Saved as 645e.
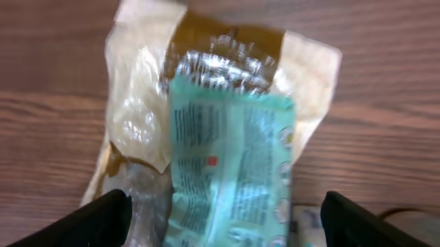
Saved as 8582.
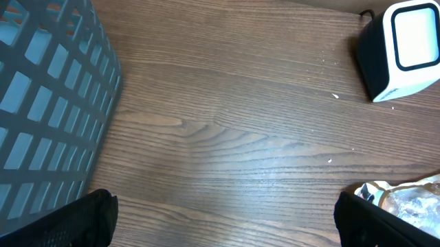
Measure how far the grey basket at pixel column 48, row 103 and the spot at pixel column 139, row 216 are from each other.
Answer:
19.4 centimetres
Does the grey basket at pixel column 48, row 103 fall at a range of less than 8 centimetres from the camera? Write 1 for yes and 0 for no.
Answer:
0
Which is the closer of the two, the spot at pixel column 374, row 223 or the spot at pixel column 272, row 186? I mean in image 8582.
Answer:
the spot at pixel column 374, row 223
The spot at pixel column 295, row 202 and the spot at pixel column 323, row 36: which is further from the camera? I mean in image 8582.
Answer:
the spot at pixel column 323, row 36
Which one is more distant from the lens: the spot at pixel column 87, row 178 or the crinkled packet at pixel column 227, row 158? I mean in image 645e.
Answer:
the spot at pixel column 87, row 178
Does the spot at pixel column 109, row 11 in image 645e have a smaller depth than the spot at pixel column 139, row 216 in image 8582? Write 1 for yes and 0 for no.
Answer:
1
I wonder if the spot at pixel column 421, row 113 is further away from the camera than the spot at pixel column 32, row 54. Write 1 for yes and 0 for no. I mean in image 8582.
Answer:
1
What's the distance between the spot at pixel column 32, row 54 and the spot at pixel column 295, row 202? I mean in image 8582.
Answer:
33.1 centimetres
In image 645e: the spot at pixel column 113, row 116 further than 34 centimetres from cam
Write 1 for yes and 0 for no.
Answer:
0
